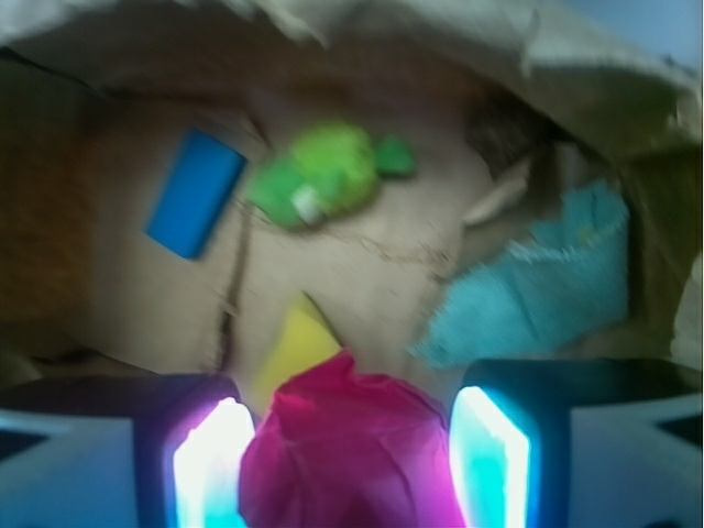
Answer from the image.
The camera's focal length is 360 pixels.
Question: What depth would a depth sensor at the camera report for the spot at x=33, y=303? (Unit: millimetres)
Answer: 196

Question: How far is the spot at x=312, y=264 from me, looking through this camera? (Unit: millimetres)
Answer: 204

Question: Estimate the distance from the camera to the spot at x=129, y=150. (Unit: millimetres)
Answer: 206

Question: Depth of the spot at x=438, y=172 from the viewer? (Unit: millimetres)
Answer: 191

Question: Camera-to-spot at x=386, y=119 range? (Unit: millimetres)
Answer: 190

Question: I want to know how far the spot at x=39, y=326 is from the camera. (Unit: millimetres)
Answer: 198

